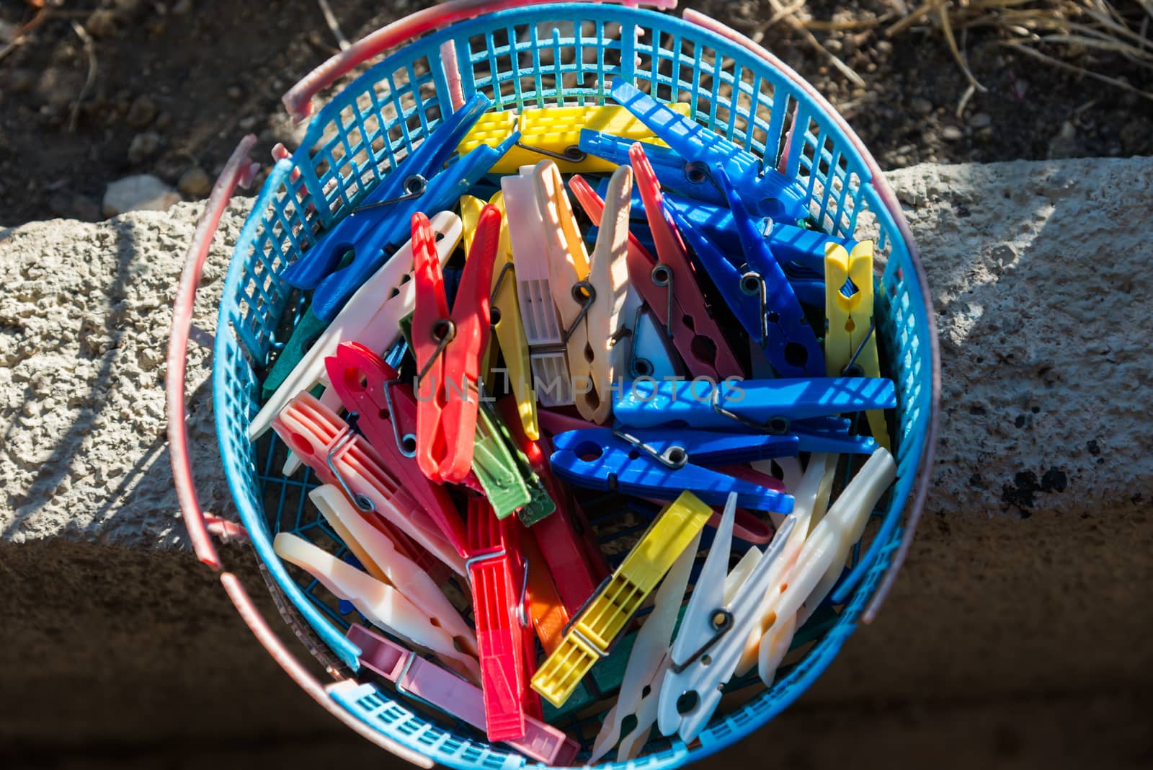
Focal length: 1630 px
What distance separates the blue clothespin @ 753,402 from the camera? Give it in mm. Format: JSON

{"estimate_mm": 421}

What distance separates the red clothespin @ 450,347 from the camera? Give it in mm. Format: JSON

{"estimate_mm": 423}

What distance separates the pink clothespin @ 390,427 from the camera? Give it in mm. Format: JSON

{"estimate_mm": 437}

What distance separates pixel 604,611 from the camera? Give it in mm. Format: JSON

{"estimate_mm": 417}

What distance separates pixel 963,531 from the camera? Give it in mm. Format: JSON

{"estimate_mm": 466}

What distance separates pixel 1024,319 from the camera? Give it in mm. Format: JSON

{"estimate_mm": 464}

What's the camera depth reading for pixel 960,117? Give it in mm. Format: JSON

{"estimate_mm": 560}

